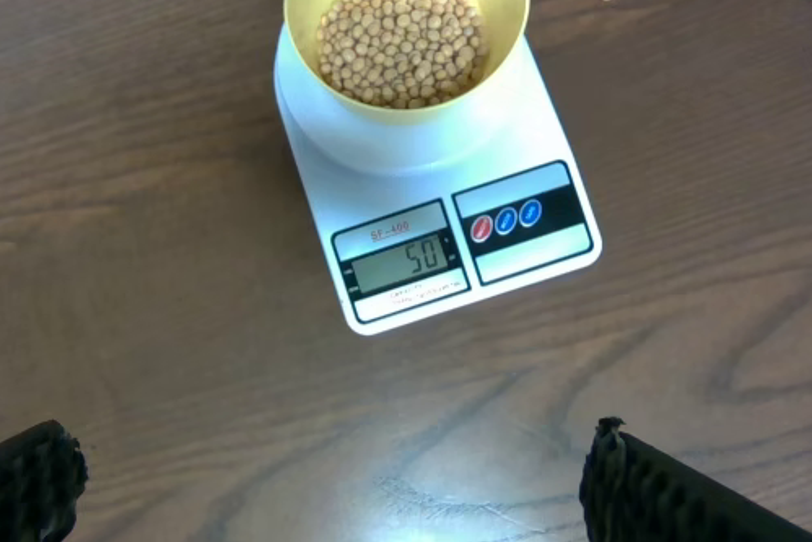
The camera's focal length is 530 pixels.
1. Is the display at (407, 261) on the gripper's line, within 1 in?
no
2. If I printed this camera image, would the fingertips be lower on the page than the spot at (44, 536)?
no
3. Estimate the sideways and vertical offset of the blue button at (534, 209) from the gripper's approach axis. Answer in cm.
11.2 cm to the right, then 2.6 cm down
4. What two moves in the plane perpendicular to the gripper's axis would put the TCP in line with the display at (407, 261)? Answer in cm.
4.0 cm to the right, then 5.4 cm down
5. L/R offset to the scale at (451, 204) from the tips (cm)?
6.6 cm to the right
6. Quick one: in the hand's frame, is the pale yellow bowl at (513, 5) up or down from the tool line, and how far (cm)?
7.8 cm up
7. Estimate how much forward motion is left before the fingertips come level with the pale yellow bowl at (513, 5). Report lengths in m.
0.223 m
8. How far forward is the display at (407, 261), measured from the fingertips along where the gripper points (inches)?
8.1 in
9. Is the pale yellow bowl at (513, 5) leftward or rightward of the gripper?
right
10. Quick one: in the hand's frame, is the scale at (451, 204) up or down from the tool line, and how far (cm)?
2.4 cm down
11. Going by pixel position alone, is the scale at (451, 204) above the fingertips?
yes
